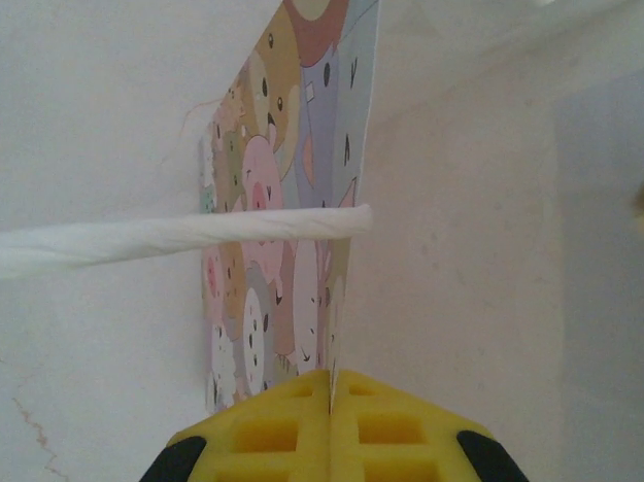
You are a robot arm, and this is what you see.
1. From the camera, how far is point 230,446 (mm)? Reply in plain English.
Roughly 62 mm.
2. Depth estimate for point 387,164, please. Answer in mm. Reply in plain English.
It's about 407 mm away.
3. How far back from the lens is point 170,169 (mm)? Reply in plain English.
The camera is 361 mm from point 170,169.
